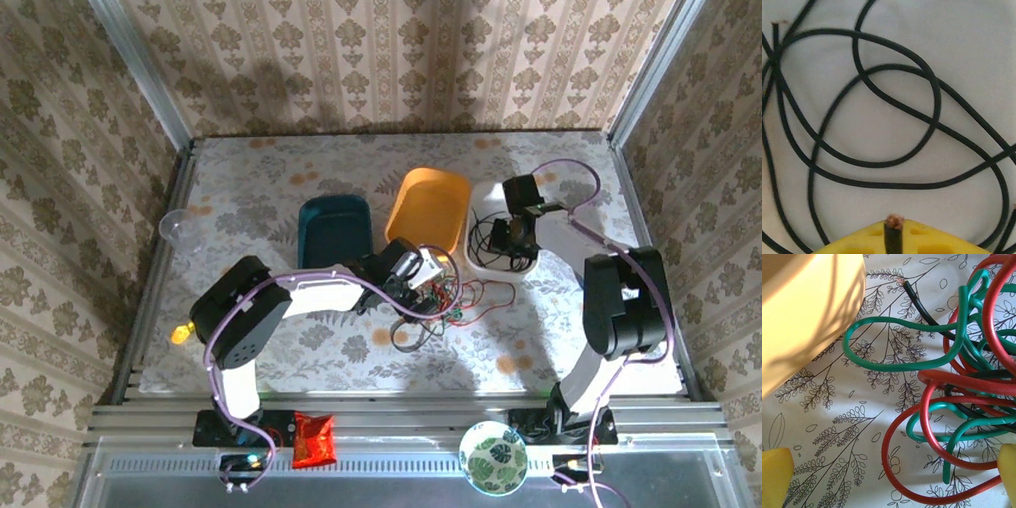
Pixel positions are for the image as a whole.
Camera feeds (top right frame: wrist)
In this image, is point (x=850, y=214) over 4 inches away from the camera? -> Yes
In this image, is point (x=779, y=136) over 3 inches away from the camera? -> Yes
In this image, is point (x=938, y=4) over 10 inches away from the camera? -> No
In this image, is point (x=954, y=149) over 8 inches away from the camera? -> No
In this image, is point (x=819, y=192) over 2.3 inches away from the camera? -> Yes
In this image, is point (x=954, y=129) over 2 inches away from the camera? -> Yes
